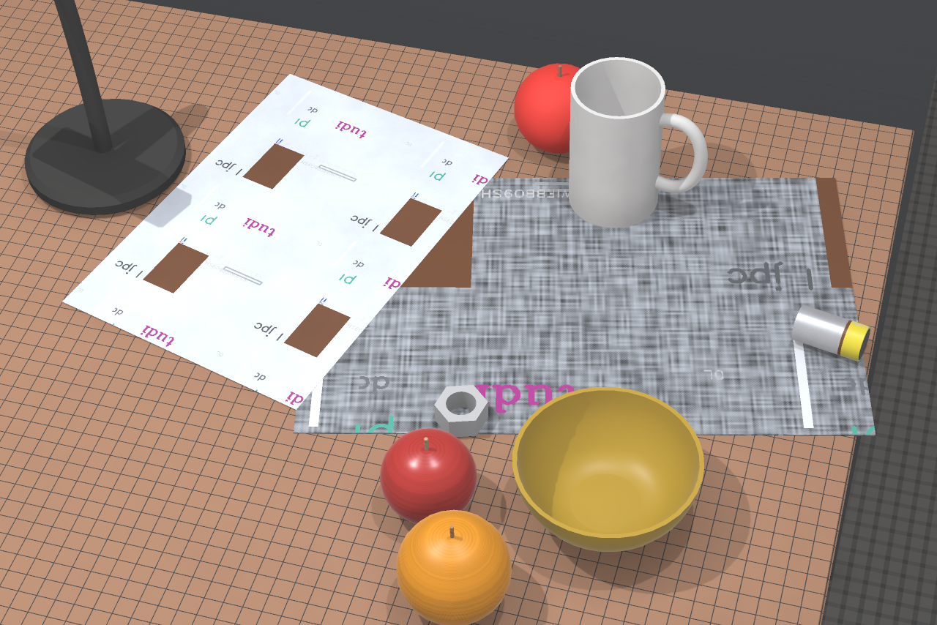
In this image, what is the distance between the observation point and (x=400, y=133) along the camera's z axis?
1501 millimetres

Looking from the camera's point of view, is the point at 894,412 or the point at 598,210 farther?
the point at 894,412

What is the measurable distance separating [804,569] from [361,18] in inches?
33.68

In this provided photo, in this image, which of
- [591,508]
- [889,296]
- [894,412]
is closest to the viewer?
[591,508]

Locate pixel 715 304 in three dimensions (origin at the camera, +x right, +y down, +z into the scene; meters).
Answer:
(0.180, -0.006, 1.367)

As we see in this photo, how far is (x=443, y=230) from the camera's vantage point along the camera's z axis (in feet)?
4.674

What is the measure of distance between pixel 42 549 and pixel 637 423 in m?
0.404

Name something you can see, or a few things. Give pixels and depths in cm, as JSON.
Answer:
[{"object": "mug", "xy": [622, 145], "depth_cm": 136.0}, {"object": "bowl", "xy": [607, 468], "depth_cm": 126.3}]

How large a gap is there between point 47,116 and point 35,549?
1.426 ft

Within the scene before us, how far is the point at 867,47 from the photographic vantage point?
1.709 metres

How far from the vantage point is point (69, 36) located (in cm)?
138.0

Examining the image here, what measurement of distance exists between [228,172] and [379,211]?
0.130 meters

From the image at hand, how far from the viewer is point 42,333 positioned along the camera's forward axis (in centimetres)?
136.6

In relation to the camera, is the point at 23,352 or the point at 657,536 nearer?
the point at 657,536

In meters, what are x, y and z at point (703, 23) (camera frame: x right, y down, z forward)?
(0.218, -0.269, 1.742)

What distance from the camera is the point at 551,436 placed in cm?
125.4

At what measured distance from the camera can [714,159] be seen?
4.833 ft

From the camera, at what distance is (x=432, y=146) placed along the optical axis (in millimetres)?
1490
